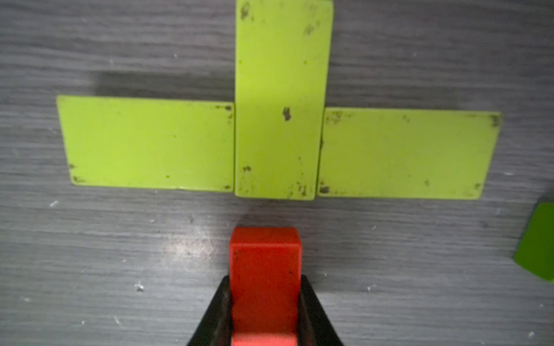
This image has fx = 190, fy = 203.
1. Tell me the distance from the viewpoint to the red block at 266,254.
75 mm.
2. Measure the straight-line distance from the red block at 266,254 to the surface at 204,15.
85 mm.
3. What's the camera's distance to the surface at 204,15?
70 mm.
